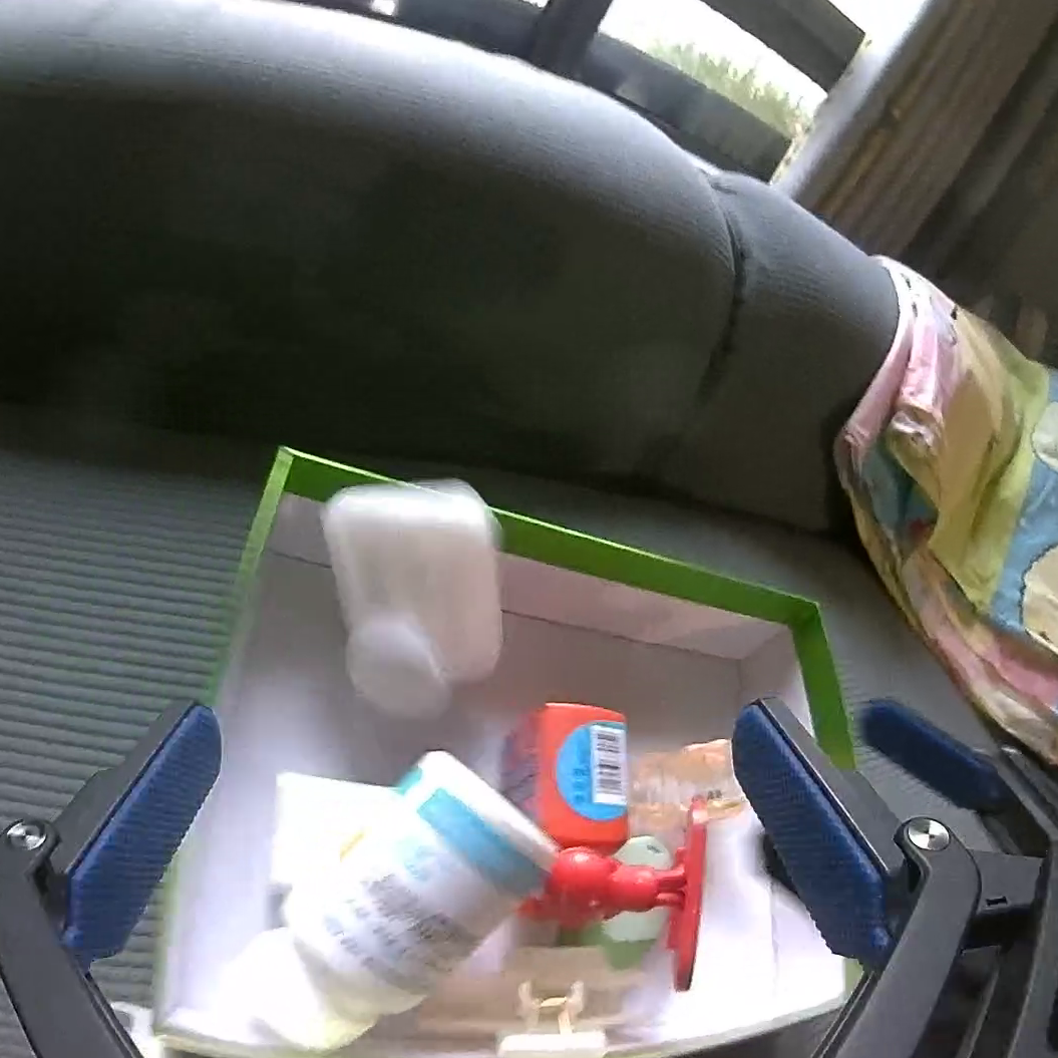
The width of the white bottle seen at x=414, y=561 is 6.0 cm.
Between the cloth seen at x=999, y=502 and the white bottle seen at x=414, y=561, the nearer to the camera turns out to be the white bottle.
